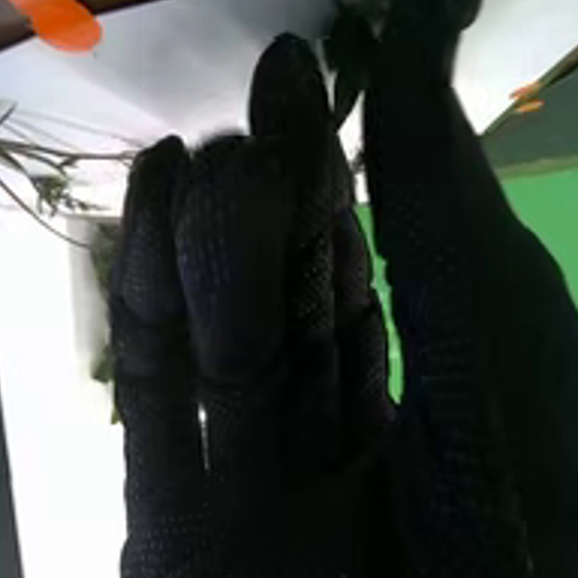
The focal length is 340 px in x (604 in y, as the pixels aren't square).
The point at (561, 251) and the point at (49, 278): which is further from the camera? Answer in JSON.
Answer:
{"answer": "point at (49, 278)"}
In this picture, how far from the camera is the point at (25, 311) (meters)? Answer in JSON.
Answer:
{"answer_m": 2.77}
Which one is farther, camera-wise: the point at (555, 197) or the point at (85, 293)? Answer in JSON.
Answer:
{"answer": "point at (85, 293)"}
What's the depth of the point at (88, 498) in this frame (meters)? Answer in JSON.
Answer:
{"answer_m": 2.85}
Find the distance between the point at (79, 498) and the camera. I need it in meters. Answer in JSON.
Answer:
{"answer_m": 2.78}
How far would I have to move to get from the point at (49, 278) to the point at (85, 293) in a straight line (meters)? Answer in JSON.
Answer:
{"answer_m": 0.27}
